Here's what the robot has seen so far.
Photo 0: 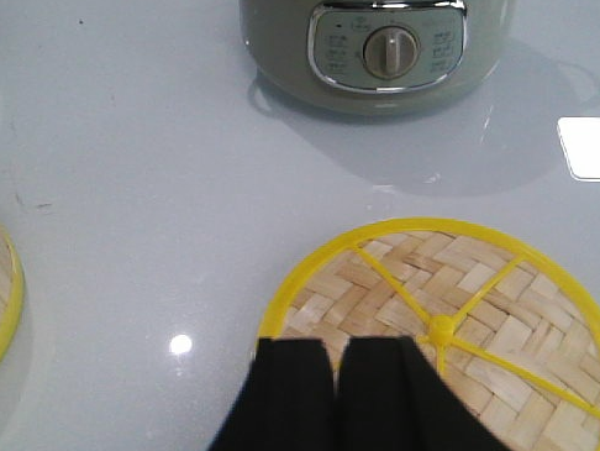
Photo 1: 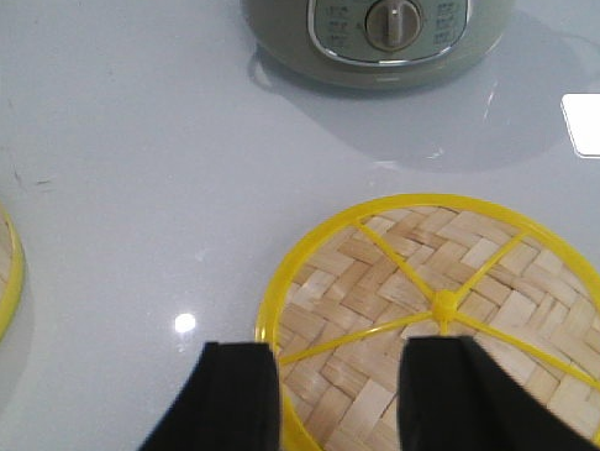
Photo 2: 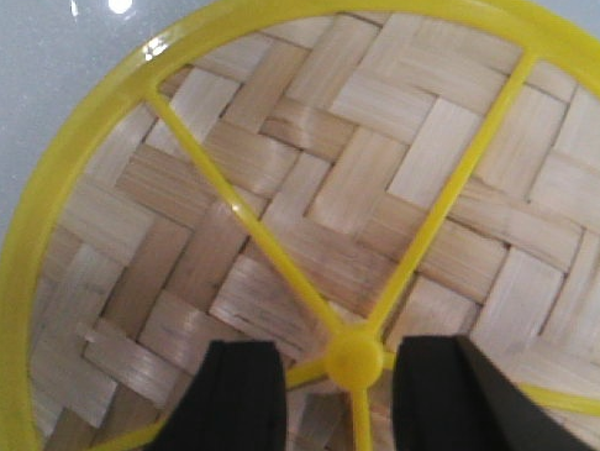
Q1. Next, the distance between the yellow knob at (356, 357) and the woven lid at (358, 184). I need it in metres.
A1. approx. 0.045 m

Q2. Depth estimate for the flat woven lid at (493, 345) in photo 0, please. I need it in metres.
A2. approx. 0.341 m

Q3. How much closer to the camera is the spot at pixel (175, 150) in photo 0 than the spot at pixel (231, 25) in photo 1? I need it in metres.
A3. 0.082 m

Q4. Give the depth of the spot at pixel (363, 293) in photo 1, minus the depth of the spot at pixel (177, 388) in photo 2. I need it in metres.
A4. 0.197 m

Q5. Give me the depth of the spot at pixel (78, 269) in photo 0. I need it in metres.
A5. approx. 0.437 m

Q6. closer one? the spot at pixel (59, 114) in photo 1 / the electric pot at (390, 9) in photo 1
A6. the electric pot at (390, 9) in photo 1

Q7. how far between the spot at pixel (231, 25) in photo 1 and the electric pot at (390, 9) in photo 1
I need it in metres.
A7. approx. 0.217 m

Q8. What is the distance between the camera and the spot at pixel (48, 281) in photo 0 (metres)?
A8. approx. 0.432 m

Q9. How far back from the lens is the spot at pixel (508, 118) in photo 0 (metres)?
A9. approx. 0.529 m

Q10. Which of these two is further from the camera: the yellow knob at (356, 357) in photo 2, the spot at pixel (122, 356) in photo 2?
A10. the spot at pixel (122, 356) in photo 2

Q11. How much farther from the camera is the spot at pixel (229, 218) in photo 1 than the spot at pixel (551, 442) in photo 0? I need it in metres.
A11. 0.128 m

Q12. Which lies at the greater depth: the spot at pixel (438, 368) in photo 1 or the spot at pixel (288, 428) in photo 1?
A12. the spot at pixel (288, 428) in photo 1

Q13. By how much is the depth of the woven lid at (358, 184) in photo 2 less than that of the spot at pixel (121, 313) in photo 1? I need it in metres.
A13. 0.237 m

